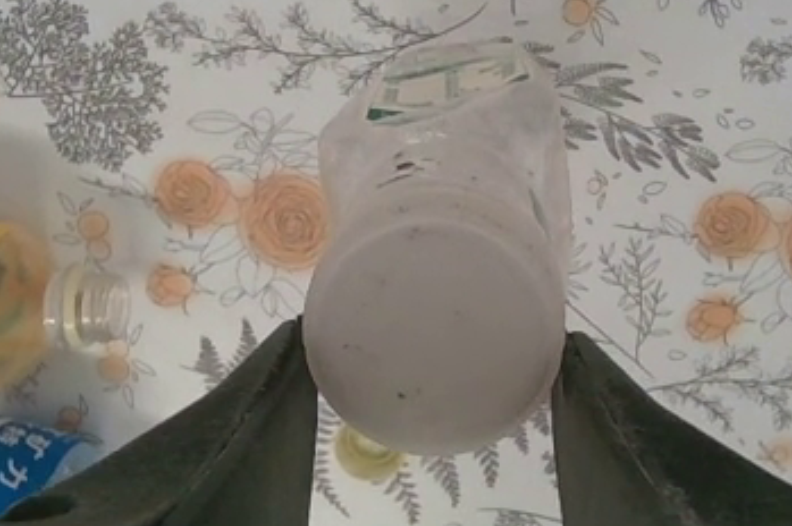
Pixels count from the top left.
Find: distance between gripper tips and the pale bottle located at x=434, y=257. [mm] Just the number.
19

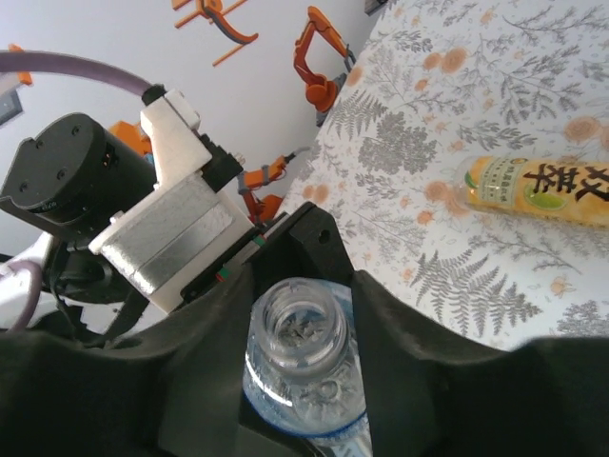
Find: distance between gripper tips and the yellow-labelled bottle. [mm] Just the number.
307

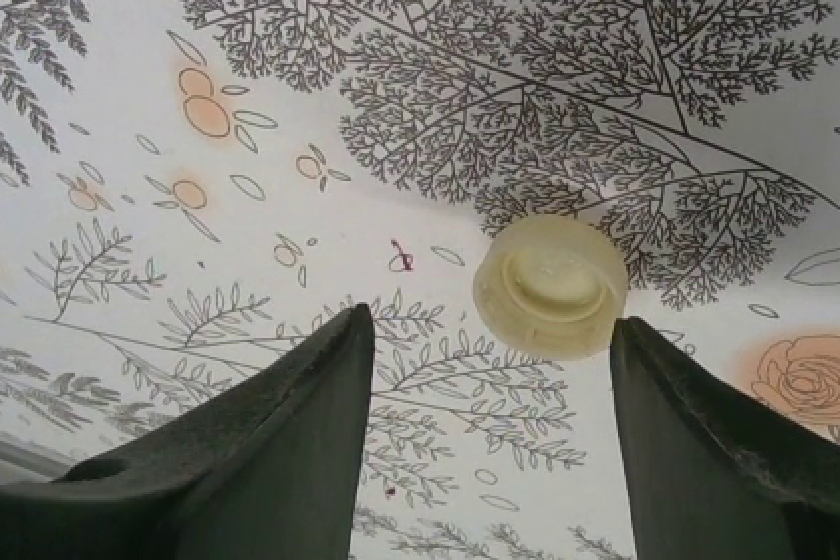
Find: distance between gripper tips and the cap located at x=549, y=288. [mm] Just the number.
18

